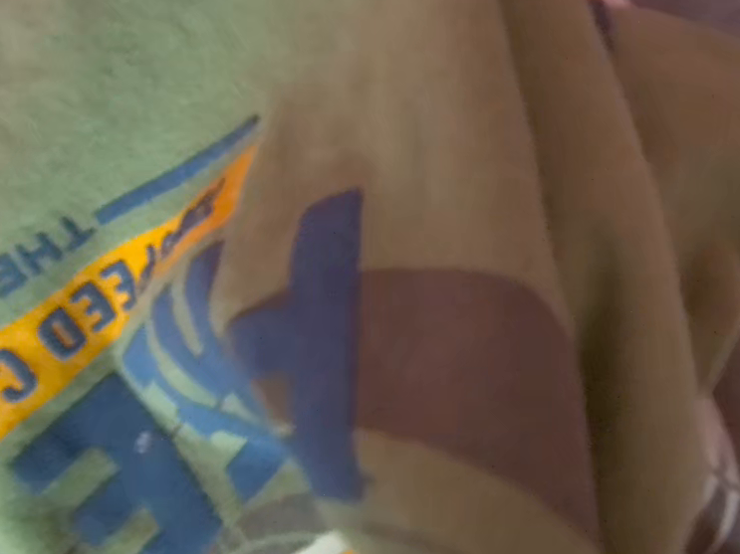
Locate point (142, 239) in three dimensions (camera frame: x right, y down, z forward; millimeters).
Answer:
(-47, -9, 160)

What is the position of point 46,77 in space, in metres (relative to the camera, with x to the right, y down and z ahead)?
(-0.078, -0.048, 0.180)

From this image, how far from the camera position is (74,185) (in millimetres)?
171

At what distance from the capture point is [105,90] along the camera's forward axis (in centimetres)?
16.8

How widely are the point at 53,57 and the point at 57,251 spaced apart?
0.046 meters

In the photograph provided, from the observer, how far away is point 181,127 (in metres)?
0.157

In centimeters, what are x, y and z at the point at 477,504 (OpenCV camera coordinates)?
(1.3, 2.3, 7.9)

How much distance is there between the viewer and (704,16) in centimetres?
11.9

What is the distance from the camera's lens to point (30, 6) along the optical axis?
0.609 ft

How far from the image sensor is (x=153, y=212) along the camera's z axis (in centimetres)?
15.9

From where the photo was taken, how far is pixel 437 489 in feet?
0.268

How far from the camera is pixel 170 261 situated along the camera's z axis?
0.148 m

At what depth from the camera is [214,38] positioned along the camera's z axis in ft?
0.500
